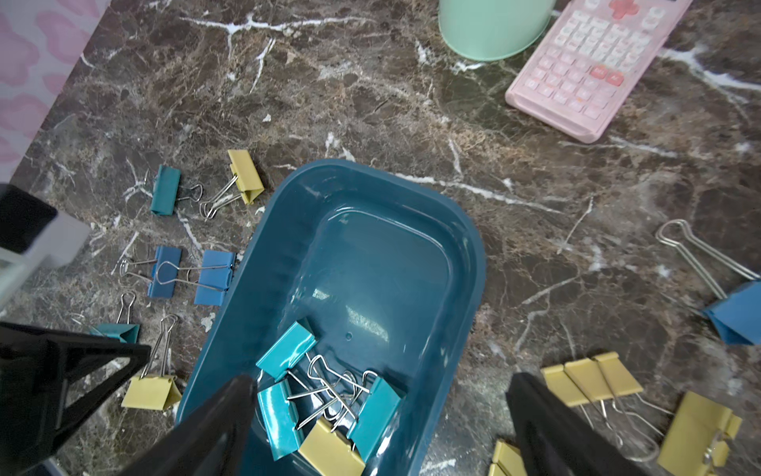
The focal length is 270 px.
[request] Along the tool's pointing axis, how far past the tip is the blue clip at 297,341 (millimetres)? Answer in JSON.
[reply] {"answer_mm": 106}
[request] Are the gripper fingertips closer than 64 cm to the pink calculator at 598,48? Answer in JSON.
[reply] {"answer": true}
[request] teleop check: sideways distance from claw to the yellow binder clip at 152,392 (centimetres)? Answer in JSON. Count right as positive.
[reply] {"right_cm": -21.8}
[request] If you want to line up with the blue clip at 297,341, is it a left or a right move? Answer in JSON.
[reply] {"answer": "left"}
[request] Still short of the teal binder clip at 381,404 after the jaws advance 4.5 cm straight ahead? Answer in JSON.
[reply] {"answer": true}
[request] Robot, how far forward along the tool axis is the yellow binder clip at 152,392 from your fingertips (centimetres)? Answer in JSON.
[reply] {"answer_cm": 10.3}
